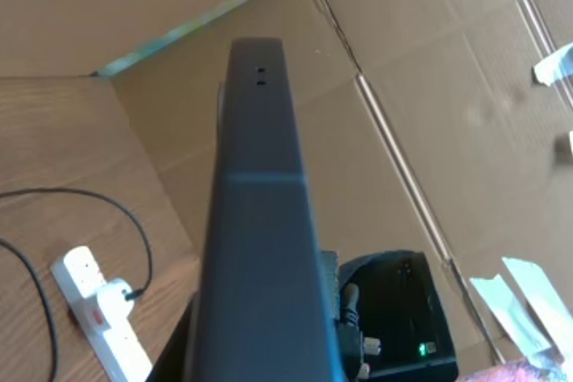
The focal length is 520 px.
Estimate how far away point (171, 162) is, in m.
1.035
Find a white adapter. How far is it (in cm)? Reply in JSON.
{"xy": [94, 298], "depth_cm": 63.0}
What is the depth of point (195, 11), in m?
0.903
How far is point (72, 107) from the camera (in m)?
0.862
